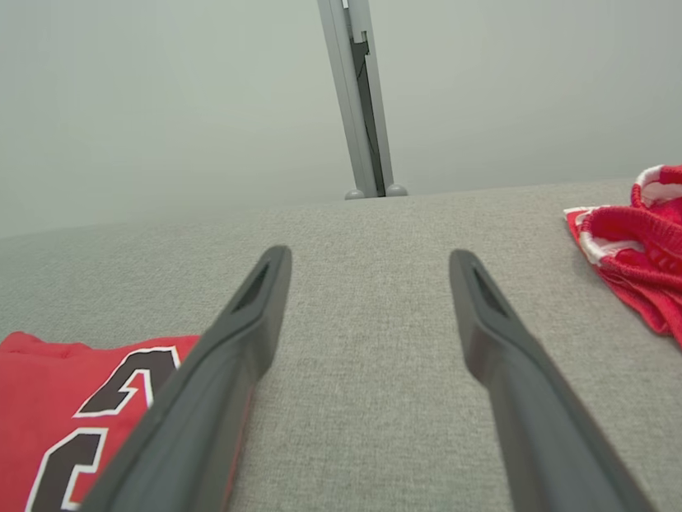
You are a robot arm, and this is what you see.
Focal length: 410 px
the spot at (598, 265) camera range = 23.8 centimetres
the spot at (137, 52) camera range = 67.9 centimetres
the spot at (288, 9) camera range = 59.3 centimetres
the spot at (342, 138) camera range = 68.7 centimetres
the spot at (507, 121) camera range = 61.3 centimetres
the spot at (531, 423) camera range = 6.3 centimetres
